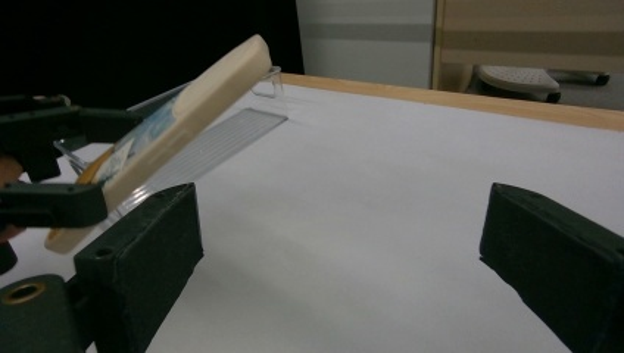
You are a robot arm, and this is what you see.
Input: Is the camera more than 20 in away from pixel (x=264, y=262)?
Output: nope
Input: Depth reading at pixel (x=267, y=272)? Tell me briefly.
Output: It's 9.7 in away.
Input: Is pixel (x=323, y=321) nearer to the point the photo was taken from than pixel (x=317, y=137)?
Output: yep
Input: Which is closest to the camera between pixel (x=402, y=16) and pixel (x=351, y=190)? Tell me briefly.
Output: Pixel (x=351, y=190) is nearer the lens.
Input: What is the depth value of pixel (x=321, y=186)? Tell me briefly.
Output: Somewhere near 12.8 in.
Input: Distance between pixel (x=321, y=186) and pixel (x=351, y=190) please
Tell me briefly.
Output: Roughly 1.2 in in a straight line.
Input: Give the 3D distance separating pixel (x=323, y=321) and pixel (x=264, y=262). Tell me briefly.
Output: Around 2.8 in, point to point.
